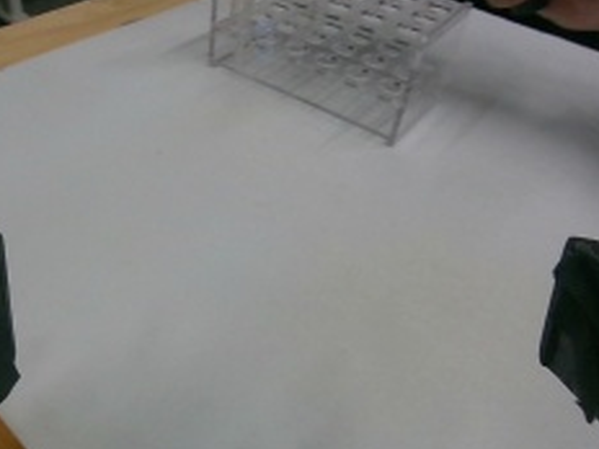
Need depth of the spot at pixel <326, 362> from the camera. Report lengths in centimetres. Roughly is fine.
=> 25 centimeters
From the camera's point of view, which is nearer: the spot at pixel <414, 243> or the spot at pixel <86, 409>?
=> the spot at pixel <86, 409>
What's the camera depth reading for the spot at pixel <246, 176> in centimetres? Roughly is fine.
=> 34 centimeters
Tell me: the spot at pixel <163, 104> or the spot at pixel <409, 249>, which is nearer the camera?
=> the spot at pixel <409, 249>
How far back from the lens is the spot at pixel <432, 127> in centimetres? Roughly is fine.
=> 41 centimeters
